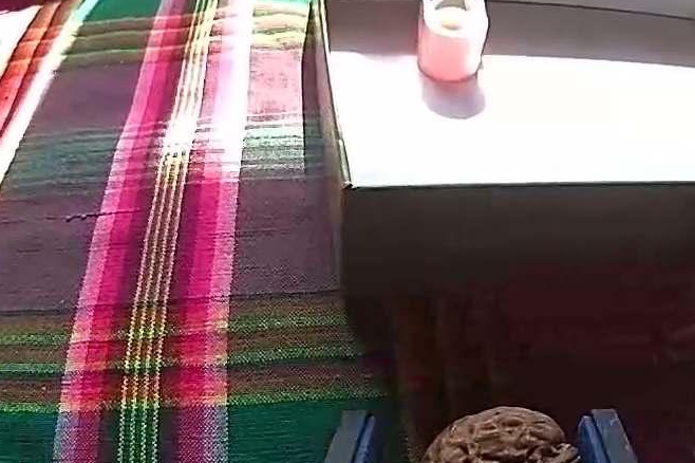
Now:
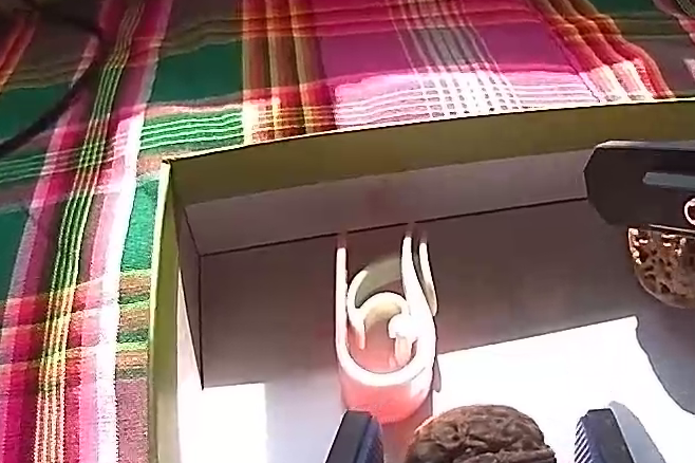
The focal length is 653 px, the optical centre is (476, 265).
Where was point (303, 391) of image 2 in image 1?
[390, 61]
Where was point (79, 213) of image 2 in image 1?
out of view
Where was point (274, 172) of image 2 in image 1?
out of view
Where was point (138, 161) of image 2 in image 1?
out of view
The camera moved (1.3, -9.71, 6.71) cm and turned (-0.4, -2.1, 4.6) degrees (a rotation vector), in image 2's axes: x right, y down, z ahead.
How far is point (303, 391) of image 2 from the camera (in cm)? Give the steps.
In image 1: (390, 61)
Lens distortion: too large to triangulate
Depth by eye ~ 14.5 cm
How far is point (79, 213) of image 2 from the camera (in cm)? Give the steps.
In image 1: out of view, so can't triangulate
Depth by eye ~ 17.5 cm
